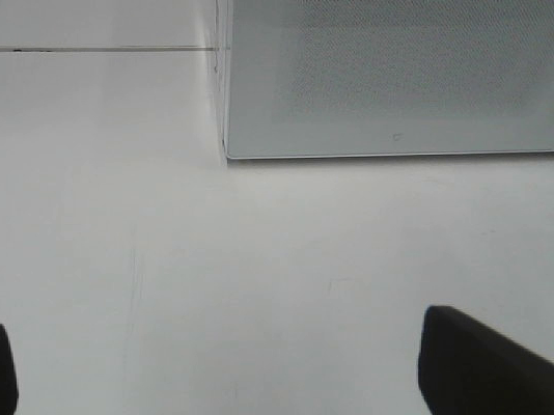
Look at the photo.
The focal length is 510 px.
How far forward along the gripper's pointing direction does the microwave seen at (322,78) sit relative to the gripper's fingertips in millimeters? A rough figure will do. Number only.
393
how much to move the arm left or right and up or down so it lines up with the microwave seen at (322,78)
[millimeters] A rough figure will do. Number only. Positive means right and up.
[+101, +32]
